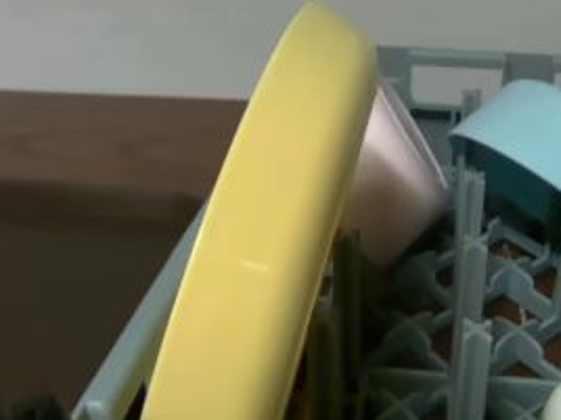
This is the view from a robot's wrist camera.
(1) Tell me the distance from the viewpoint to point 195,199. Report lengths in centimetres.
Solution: 47.3 cm.
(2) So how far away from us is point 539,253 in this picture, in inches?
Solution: 15.3 in.
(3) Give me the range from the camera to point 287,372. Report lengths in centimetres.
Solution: 13.6 cm.
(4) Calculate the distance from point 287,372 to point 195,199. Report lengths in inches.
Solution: 13.5 in.
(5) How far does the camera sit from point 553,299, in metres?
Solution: 0.340 m.
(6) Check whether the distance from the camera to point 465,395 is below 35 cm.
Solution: Yep.
